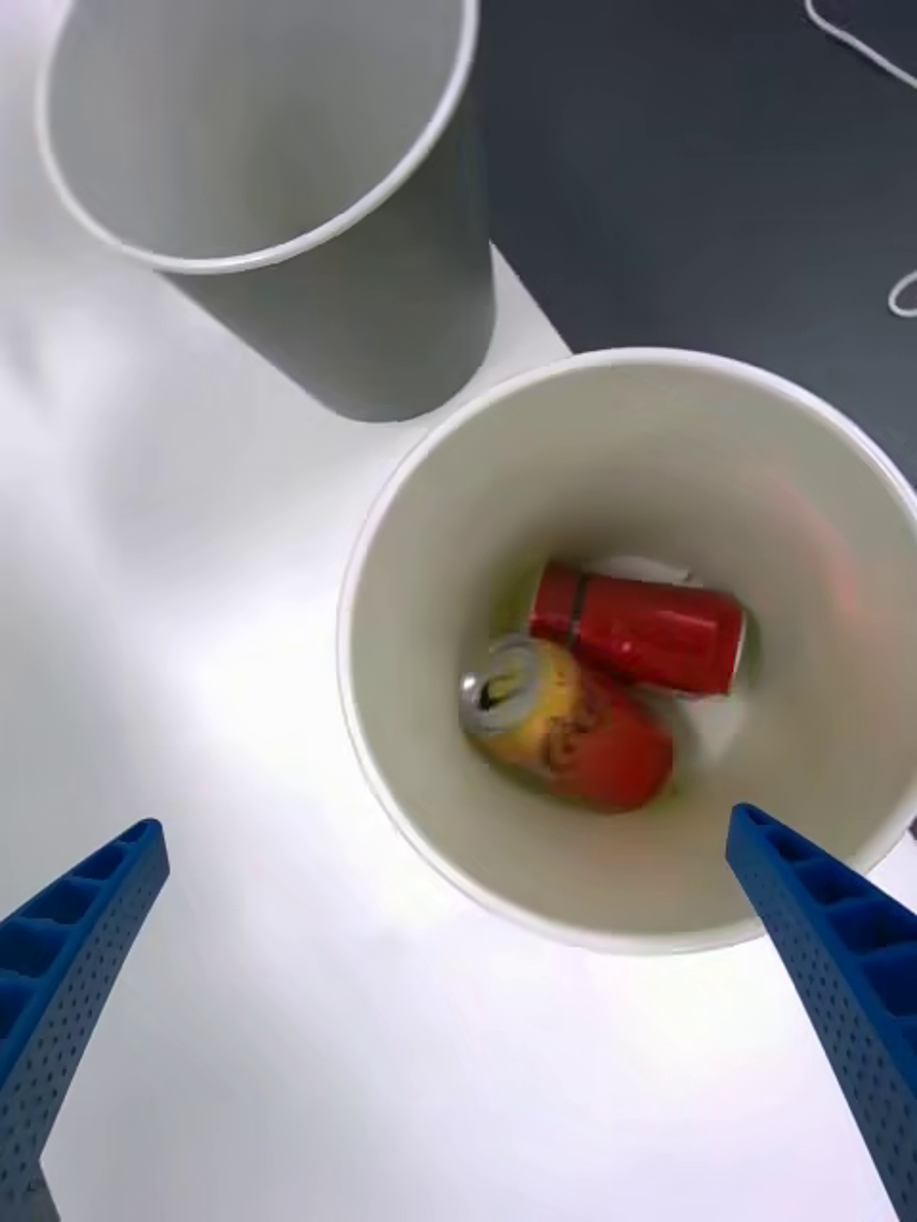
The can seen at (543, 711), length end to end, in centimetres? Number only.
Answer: 12.3
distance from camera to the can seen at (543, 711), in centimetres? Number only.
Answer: 37.0
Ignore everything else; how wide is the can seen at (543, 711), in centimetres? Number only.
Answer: 6.2
